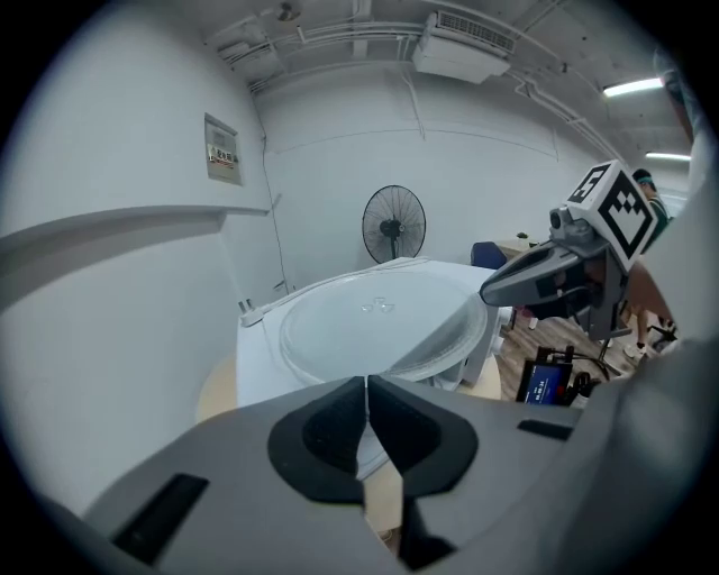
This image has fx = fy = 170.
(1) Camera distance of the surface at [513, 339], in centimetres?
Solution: 132.2 centimetres
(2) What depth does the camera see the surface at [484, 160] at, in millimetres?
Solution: 1486 millimetres
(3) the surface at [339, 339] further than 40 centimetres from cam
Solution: no
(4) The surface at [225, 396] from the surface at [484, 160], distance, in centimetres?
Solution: 296.6 centimetres
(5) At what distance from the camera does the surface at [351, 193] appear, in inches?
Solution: 64.5 inches
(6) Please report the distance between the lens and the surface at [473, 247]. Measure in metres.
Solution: 1.590 metres
